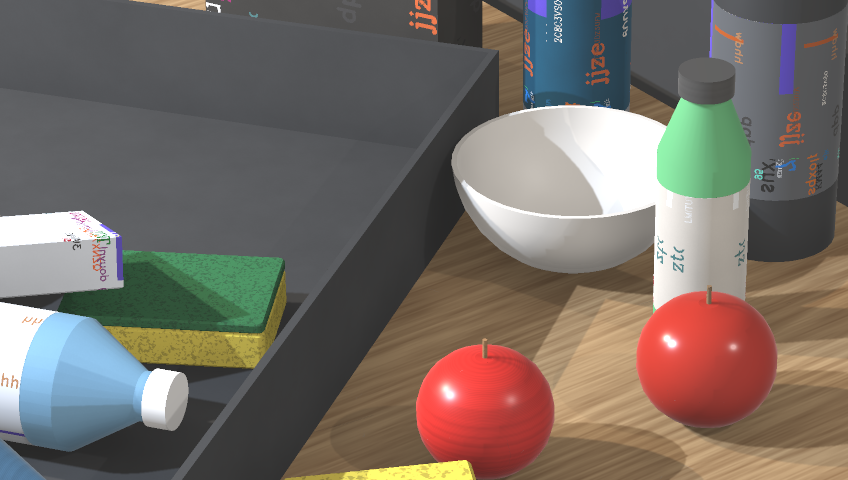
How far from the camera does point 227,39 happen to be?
1.854m

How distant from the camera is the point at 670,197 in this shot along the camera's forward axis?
160.5cm

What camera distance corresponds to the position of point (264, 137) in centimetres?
186.2

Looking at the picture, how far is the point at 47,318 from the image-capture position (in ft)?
5.044

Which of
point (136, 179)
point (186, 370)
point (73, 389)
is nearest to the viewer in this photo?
point (73, 389)

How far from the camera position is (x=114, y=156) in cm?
184.3

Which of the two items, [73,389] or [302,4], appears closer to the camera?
[73,389]

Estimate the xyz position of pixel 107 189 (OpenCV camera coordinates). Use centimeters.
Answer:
(-19.0, -3.0, 180.6)

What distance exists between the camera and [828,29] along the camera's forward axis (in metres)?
1.661

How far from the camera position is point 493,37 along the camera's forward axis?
1.990 metres

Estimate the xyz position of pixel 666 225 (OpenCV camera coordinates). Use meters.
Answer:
(0.130, -0.008, 1.615)

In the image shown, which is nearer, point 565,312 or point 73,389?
point 73,389

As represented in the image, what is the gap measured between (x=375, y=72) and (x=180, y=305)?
0.870ft

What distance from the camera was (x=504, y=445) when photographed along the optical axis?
4.917ft

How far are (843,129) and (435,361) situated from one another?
0.549 meters

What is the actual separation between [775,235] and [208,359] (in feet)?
1.103

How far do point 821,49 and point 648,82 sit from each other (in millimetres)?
595

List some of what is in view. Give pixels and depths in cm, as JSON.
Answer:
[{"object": "sponge", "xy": [190, 307], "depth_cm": 162.5}]
